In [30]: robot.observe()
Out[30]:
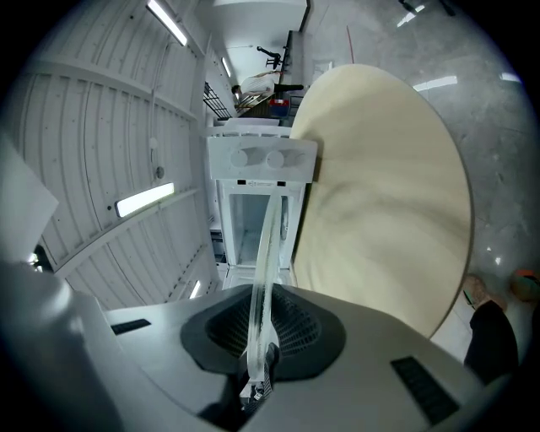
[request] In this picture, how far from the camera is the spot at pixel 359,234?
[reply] ~6.1 inches
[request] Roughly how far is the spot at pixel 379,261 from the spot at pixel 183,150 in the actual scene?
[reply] ~147.2 inches
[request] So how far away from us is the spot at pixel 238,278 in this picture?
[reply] ~16.9 inches
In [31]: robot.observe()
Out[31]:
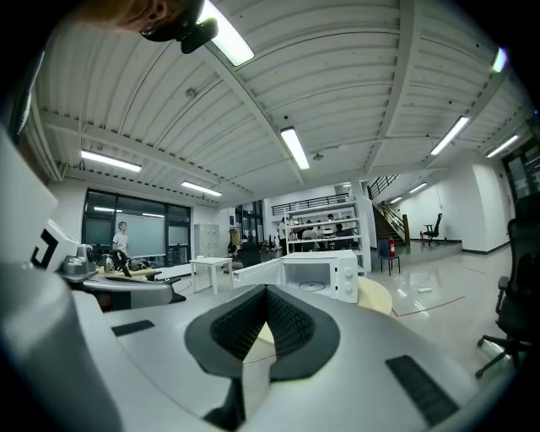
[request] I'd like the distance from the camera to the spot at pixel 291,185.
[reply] ~162.2 inches
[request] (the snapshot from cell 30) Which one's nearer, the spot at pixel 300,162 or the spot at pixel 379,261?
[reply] the spot at pixel 379,261
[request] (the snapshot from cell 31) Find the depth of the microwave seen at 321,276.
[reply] ~33.2 inches
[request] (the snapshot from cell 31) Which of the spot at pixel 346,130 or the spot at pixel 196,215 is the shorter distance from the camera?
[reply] the spot at pixel 346,130
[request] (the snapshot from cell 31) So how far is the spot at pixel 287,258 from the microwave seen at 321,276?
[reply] ~12.7 inches
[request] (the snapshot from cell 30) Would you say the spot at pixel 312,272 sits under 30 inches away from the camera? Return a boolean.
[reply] true
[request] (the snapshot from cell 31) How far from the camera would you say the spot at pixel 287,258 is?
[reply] ~30.2 inches
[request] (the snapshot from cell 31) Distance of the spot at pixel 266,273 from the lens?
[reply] ~25.3 inches
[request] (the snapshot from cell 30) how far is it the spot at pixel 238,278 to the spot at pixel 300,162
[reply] ~16.2 inches
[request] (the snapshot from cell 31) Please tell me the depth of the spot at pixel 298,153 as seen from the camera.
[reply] ~79.7 inches
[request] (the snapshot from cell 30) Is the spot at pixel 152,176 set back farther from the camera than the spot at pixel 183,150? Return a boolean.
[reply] false
